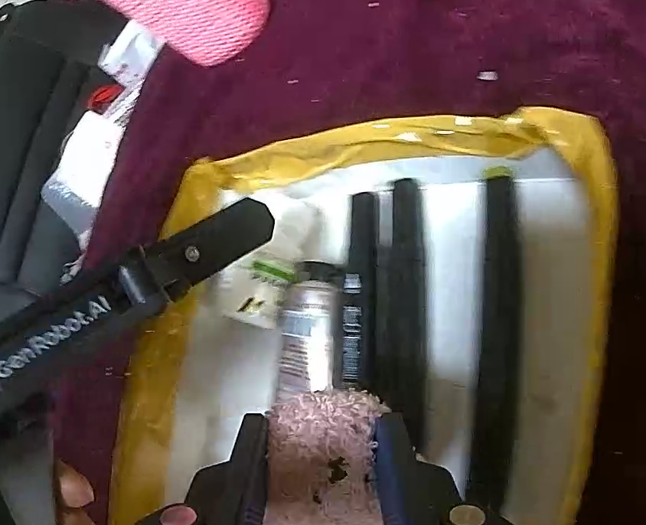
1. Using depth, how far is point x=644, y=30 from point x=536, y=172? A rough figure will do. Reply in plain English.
Between point x=644, y=30 and point x=536, y=172, the distance is 4 inches.
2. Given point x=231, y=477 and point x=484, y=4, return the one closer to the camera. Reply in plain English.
Between point x=231, y=477 and point x=484, y=4, the lens is nearest to point x=231, y=477.
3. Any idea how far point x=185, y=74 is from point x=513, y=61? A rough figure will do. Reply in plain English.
Straight-line distance, point x=185, y=74 to point x=513, y=61: 10 inches.
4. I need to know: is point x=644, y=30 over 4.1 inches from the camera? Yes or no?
yes
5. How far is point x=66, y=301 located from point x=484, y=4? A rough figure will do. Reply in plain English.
Point x=66, y=301 and point x=484, y=4 sit about 9 inches from each other.
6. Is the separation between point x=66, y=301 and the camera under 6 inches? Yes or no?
yes
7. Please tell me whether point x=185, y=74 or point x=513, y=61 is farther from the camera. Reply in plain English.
Checking point x=185, y=74 against point x=513, y=61, the farther from the camera turns out to be point x=185, y=74.
